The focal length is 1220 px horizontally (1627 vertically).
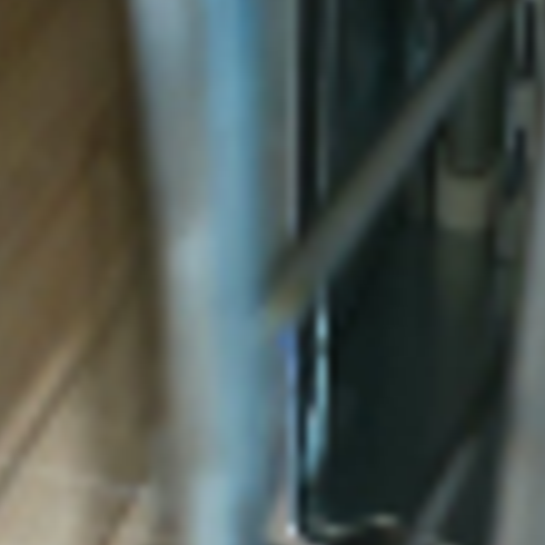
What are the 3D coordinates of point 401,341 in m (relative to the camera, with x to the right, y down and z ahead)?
(0.031, 0.012, 0.292)

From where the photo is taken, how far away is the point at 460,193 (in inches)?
12.30

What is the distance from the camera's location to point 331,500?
26.8cm

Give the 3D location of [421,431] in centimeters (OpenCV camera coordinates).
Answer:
(3.4, 2.7, 27.7)

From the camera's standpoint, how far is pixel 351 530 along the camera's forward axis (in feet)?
0.866

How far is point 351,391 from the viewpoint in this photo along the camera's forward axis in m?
0.282

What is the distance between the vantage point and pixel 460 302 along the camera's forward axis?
0.989 ft

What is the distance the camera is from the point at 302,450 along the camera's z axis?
0.888 feet

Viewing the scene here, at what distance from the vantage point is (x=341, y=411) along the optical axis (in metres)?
0.279

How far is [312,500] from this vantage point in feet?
0.881

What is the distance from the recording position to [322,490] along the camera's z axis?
269 mm
